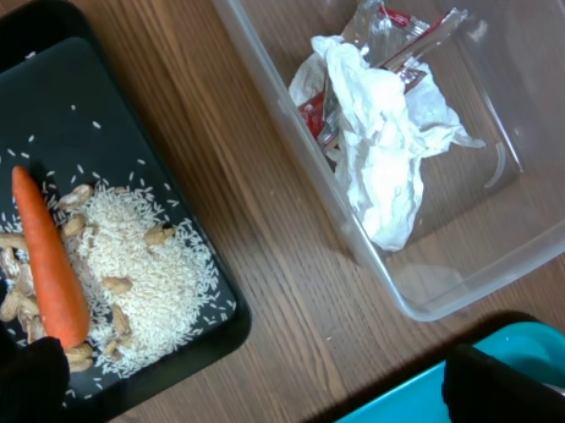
To centre the carrot by extending the frame, which side should I extend, right or left? left
Suppose a grasp at the current spot misses the carrot. Seen from the camera, which side of the empty grasp is the carrot on, right or left? left
